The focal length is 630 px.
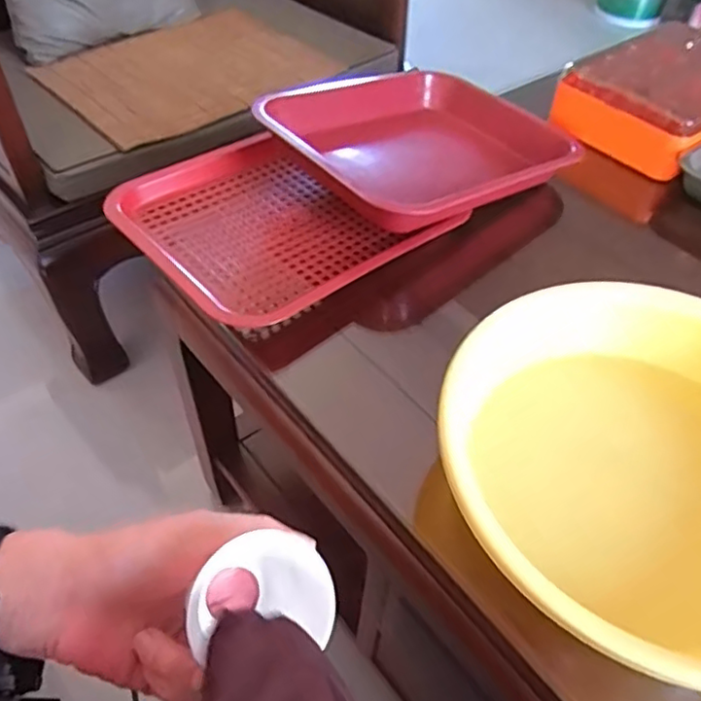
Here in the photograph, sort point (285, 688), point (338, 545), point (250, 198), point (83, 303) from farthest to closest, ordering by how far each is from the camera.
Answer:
point (83, 303) > point (338, 545) > point (250, 198) > point (285, 688)

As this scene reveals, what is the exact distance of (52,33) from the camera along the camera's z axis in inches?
41.74

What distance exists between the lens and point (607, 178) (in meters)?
0.78

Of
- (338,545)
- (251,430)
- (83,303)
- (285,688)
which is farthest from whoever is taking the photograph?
(83,303)

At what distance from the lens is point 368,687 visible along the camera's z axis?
2.640ft

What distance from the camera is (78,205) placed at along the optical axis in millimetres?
938

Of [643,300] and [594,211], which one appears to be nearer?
[643,300]

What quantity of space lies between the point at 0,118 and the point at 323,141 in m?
0.46

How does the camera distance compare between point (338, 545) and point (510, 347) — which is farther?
point (338, 545)

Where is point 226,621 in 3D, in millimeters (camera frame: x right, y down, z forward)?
(-50, 109, 253)

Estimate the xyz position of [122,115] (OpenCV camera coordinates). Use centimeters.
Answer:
(-34.6, -35.6, 95.1)

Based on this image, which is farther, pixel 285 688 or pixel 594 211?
pixel 594 211

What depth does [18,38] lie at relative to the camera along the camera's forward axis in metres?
1.05

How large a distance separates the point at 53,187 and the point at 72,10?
15.07 inches

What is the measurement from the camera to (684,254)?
79.6 cm

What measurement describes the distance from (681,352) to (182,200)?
0.50m

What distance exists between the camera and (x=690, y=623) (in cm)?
42.6

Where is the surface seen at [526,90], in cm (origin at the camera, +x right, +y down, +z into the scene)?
(24.3, -35.8, 86.6)

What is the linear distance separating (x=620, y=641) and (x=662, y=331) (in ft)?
0.83

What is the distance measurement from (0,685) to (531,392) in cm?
40.9

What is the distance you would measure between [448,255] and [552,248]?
0.752 feet

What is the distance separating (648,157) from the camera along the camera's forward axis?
750 millimetres

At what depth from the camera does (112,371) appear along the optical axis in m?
1.15
